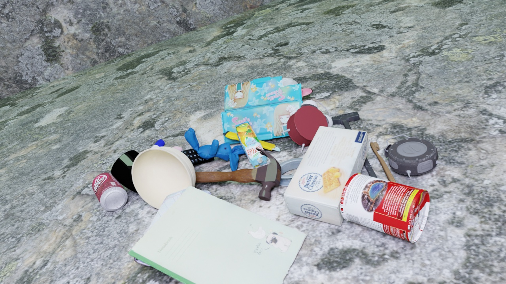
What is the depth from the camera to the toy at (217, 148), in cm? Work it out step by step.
Edges: (184, 135), (238, 159)
Actual size parallel to the image plane ≈ 14.9 cm
Size in the image = √((238 - 184)² + (159 - 135)²) = 59 px
Focal length ≈ 360 px
Depth = focal length · actual size / size in the image = 360 · 14.9 / 59 = 90.9 cm
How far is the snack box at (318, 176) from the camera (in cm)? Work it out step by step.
Edges: (343, 128), (309, 218)
Actual size parallel to the image plane ≈ 19.0 cm
Size in the image = √((343 - 309)² + (218 - 128)²) = 96 px
Depth = focal length · actual size / size in the image = 360 · 19.0 / 96 = 71.2 cm
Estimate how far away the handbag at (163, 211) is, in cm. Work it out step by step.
Edges: (204, 190), (141, 264)
Actual size parallel to the image plane ≈ 19.3 cm
Size in the image = √((204 - 141)² + (264 - 190)²) = 97 px
Depth = focal length · actual size / size in the image = 360 · 19.3 / 97 = 71.6 cm
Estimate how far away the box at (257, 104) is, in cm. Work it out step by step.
Edges: (224, 101), (302, 101)
Actual size parallel to the image plane ≈ 21.1 cm
Size in the image = 302 - 224 = 78 px
Depth = focal length · actual size / size in the image = 360 · 21.1 / 78 = 97.4 cm
